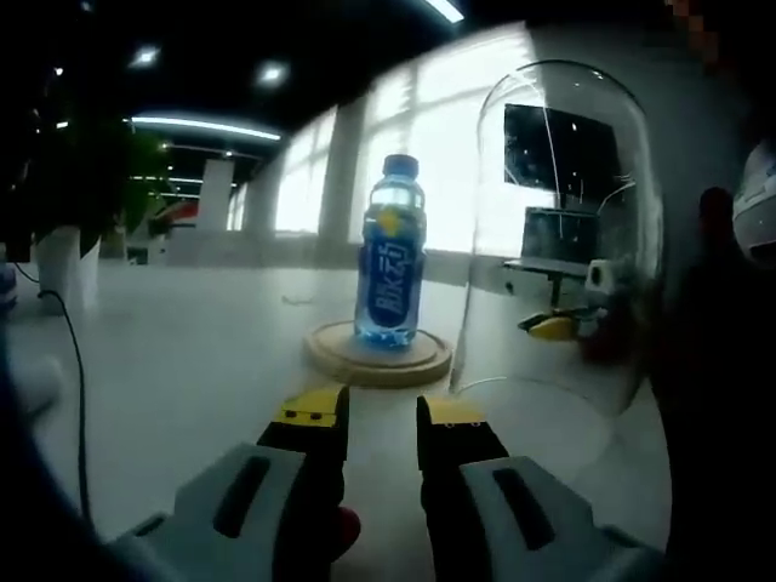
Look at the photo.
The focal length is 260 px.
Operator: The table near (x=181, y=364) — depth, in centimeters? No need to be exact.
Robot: 18 centimeters
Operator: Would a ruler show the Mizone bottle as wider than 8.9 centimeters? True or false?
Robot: false
